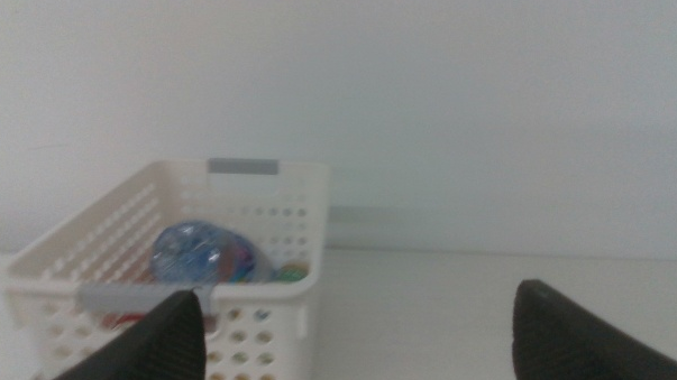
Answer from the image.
> Tell me how far into the scene point x=518, y=197 sits, measured from the camera. Tell me briefly.
0.636 meters, roughly.
> Tell me how far into the scene point x=367, y=247 sits, measured from the camera. Tell me briefly.
0.671 meters, roughly.
> Tell me how far into the scene point x=628, y=203 sits, measured from the camera. Tell me briefly.
0.628 meters, roughly.
> Tell me how far into the scene point x=238, y=142 sits, measured from the camera. Tell me briefly.
0.623 meters, roughly.
> Tell me how far into the scene point x=6, y=348 sits, measured from the camera. Tell me briefly.
0.448 meters, roughly.
> Tell me how far into the scene point x=148, y=252 sits, measured from the camera. Tell me briefly.
0.486 meters, roughly.
> What distance is point x=95, y=344 from the camera at? Tell me briefly.
Close to 0.277 meters.
> How far apart are point x=518, y=197 and point x=148, y=252 in real space, point to point? Tell me briefly.
Around 0.435 meters.
